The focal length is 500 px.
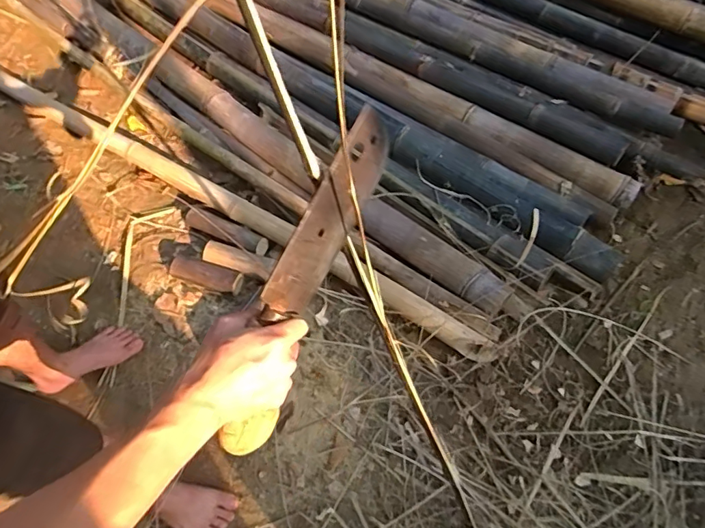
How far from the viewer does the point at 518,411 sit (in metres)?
1.16

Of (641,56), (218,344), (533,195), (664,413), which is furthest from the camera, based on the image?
(641,56)

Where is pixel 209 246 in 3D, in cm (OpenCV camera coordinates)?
(-39.5, -4.8, 137.9)

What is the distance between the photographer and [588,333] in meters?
1.26

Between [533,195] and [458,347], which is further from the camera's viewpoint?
[533,195]

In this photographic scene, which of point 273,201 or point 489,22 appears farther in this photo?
point 489,22

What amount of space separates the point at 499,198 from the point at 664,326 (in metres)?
0.53

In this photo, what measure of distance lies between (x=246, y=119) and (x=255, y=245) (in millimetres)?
465

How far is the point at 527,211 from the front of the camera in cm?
131.5

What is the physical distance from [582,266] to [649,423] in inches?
15.62

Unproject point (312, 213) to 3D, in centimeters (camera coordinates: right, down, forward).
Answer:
(-3.9, -4.9, 48.3)

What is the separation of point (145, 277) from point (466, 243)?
88.6cm

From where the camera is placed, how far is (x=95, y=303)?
1330 millimetres

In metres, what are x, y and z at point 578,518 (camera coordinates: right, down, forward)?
(0.463, 0.520, 1.022)

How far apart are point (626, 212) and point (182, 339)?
1.31 m

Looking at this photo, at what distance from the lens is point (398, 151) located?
150.0 cm

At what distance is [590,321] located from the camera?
1.27 meters

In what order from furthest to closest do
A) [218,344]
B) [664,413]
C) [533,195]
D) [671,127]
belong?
1. [671,127]
2. [533,195]
3. [664,413]
4. [218,344]

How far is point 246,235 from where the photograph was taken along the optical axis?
4.584 feet

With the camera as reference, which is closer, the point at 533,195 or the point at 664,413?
the point at 664,413

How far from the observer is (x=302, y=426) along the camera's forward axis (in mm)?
1174

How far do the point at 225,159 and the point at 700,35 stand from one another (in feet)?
5.34

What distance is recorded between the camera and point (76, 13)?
197.3 centimetres
